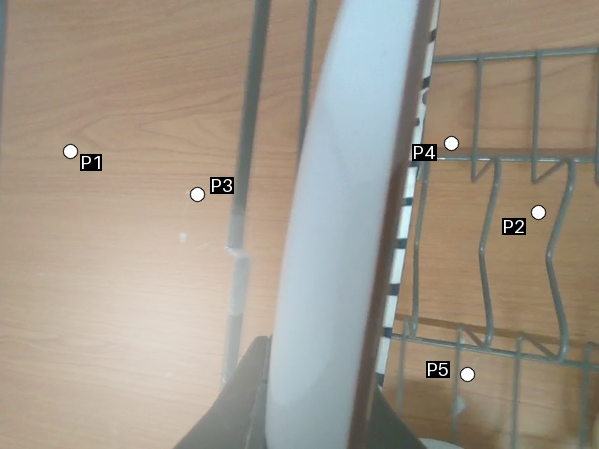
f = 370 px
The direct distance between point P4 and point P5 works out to 14 cm.
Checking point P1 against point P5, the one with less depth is point P5.
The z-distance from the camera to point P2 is 21 cm.
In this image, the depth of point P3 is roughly 28 cm.
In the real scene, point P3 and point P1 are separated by 14 cm, point to point.
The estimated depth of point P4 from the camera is 22 cm.
